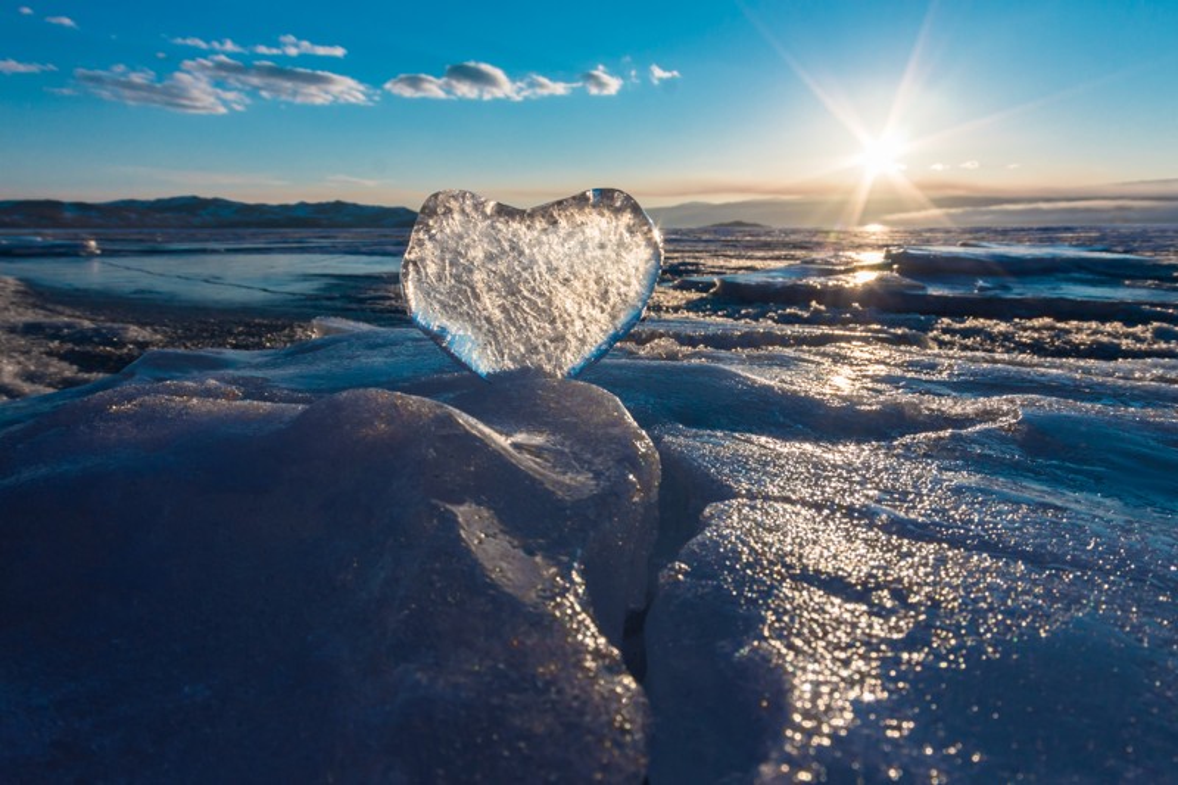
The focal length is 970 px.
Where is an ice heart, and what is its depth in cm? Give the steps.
Pixel: (530, 277)
Edges: (404, 286), (657, 268)
Apparent span = sqrt((657 - 404)**2 + (286 - 268)**2) = 254 px
Actual span ~ 18.0 cm
Depth = focal length * actual span / apparent span = 970 * 18.0 / 254 = 68.7 cm
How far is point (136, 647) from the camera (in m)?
0.394
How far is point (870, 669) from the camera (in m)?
0.385
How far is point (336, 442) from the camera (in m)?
0.472
